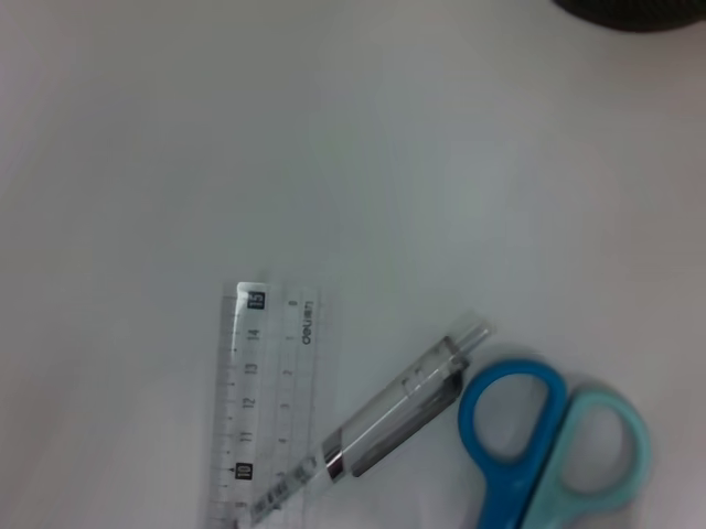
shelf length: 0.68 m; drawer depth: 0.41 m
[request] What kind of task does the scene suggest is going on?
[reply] It looks like a robot or hand-held gripper is about to pick up or tidy some stationery on a table.
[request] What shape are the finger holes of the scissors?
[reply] They are rounded, oval loops.
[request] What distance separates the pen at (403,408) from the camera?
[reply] ~19.7 centimeters
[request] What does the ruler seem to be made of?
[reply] It seems to be made of clear plastic.
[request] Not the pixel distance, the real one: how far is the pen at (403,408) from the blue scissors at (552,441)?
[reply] ~4.3 centimeters
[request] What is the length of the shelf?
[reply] The shelf is 0.68 m long.
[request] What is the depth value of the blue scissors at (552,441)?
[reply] ~19.2 centimeters
